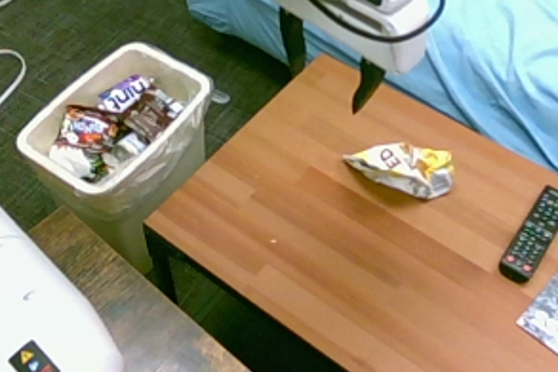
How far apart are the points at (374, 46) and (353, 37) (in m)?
0.025
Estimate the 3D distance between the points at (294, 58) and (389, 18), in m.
0.185
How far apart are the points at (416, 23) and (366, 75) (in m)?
0.096
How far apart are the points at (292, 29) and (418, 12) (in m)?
0.169
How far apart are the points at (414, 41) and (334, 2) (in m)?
0.088
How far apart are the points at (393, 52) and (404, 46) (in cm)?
1.9
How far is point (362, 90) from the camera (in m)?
0.767
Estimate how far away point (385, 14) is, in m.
0.659
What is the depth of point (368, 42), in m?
0.709
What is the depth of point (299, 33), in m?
0.800
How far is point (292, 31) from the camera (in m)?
0.801
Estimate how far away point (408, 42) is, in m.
0.674
